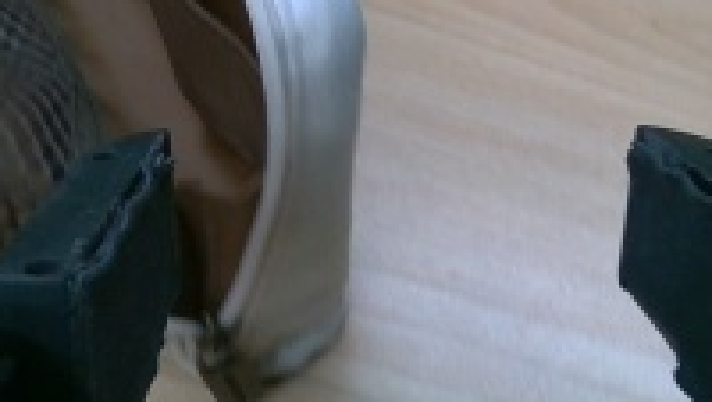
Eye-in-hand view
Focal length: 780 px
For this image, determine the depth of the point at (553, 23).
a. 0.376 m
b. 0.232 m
b
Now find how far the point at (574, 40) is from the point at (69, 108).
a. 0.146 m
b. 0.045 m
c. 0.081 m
a
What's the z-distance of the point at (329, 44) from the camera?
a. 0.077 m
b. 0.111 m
b
